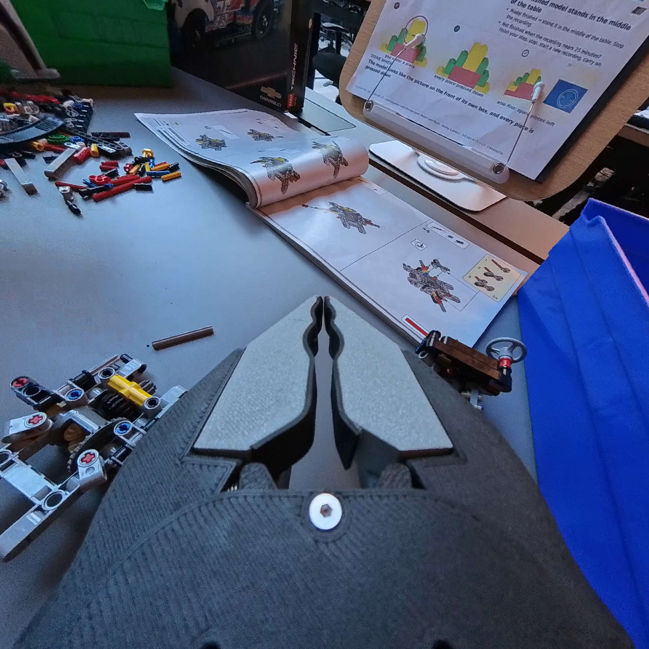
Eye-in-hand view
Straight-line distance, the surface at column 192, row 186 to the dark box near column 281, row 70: 32.0 cm.
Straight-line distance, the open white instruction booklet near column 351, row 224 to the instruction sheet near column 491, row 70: 24.9 cm.
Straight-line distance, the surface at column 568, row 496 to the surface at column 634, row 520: 3.8 cm.
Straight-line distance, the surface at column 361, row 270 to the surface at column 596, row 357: 18.1 cm.
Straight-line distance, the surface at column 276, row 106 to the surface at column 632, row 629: 68.6 cm.
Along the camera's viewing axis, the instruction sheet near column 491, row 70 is 32.0 cm out.
